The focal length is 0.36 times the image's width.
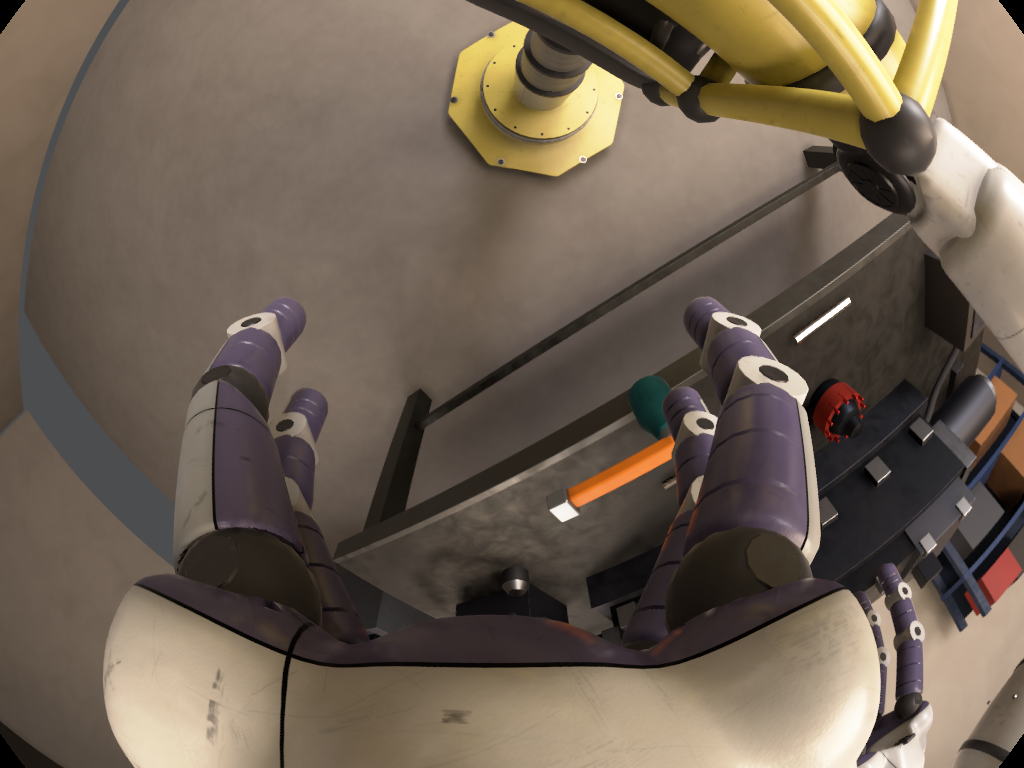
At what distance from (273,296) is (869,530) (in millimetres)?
2102

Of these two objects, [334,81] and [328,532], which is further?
[328,532]

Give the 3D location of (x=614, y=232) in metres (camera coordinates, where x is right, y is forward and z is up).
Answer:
(0.377, 1.262, 0.557)

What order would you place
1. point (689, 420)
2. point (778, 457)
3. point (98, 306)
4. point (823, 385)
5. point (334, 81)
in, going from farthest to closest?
point (98, 306) > point (334, 81) > point (823, 385) > point (689, 420) > point (778, 457)

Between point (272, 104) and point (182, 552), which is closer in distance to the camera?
point (182, 552)

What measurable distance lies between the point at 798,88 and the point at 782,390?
259mm

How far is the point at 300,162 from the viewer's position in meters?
1.062

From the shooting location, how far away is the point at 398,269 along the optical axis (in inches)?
51.64

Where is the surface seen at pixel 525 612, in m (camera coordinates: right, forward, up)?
(0.035, 0.839, -0.588)

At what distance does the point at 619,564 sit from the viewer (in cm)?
88.6

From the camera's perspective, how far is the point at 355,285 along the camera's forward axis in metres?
1.333

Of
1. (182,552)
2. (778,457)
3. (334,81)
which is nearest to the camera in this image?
(182,552)

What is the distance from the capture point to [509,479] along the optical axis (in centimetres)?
70.2

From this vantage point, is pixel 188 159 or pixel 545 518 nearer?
pixel 545 518

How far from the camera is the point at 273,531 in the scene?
0.190 ft

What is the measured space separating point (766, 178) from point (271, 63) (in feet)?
6.578

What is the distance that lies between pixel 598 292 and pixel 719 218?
1.954 feet

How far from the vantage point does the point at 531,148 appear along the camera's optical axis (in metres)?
1.065

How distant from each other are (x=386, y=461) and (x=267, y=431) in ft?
4.033

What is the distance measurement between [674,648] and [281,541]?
76 millimetres

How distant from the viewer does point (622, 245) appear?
1288mm

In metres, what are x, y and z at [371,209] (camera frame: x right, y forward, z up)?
(-0.509, 1.187, 0.632)

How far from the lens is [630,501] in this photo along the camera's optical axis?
0.753 metres
